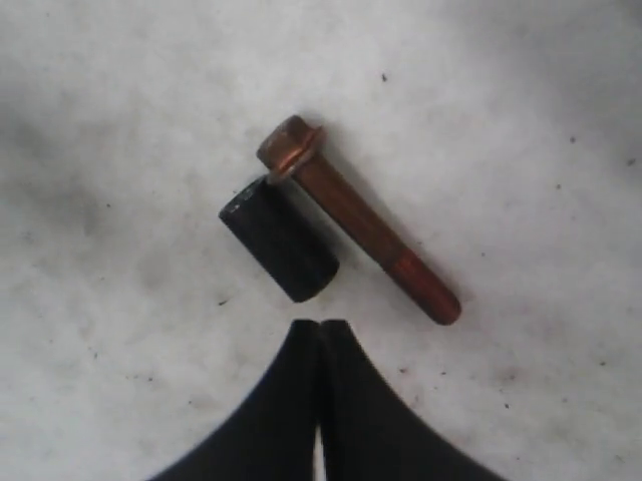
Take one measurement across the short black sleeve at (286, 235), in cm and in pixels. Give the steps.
Physical span ≈ 1.8 cm
Endpoints: (258, 261), (305, 219)
Apparent span = sqrt((305 - 258)^2 + (261 - 219)^2) = 63 px
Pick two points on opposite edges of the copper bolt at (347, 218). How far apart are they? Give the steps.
Physical span ≈ 6.4 cm
Endpoints: (276, 128), (414, 302)
Apparent span = sqrt((414 - 276)^2 + (302 - 128)^2) = 222 px
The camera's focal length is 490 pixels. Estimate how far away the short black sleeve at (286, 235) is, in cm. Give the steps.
Distance = focal length * physical span / apparent span = 490 * 1.8 / 63 = 14.0 cm
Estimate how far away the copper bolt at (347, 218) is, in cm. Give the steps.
Distance = focal length * physical span / apparent span = 490 * 6.4 / 222 = 14.1 cm
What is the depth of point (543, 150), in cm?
12.6
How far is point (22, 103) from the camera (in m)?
0.150
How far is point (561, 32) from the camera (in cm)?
11.4
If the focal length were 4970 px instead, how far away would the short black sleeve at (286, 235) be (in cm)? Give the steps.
Distance = focal length * physical span / apparent span = 4970 * 1.8 / 63 = 142.0 cm
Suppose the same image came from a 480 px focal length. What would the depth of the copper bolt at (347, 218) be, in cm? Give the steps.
Distance = focal length * physical span / apparent span = 480 * 6.4 / 222 = 13.8 cm
